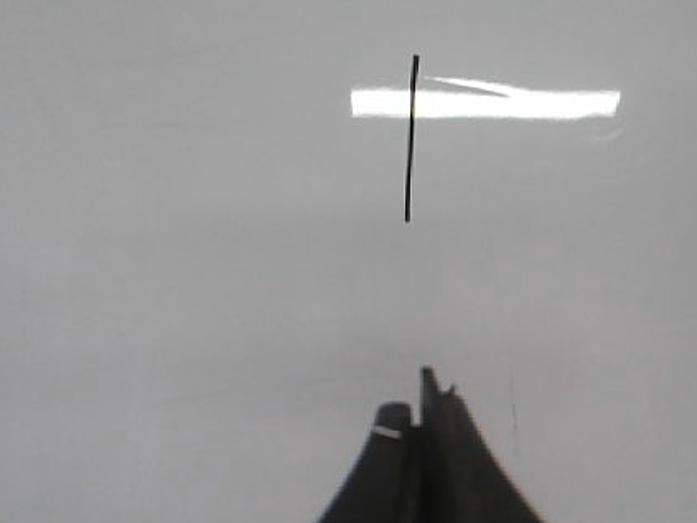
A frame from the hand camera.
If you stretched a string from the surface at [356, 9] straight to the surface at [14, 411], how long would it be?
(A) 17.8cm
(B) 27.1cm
(B) 27.1cm
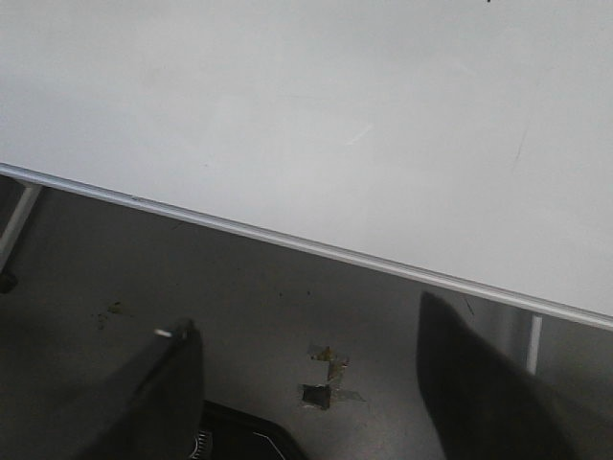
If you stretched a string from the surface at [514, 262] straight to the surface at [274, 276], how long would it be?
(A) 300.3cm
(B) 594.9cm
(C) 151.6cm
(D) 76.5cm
(D) 76.5cm
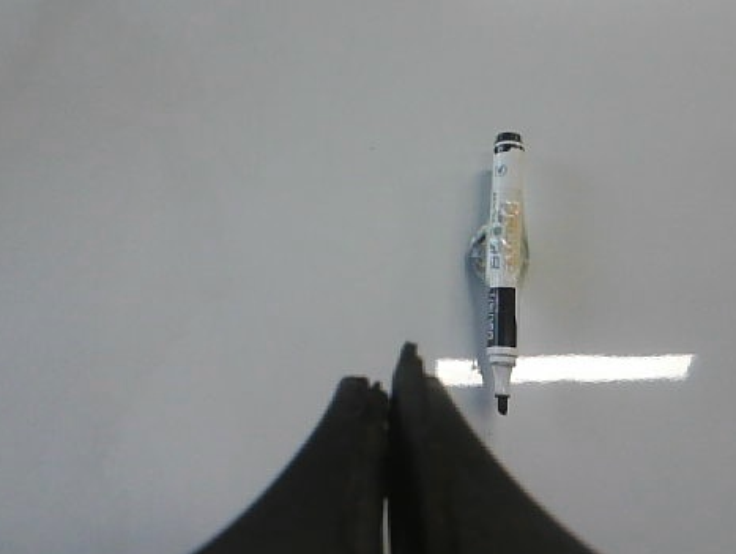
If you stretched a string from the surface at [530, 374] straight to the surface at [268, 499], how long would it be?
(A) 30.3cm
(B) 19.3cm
(A) 30.3cm
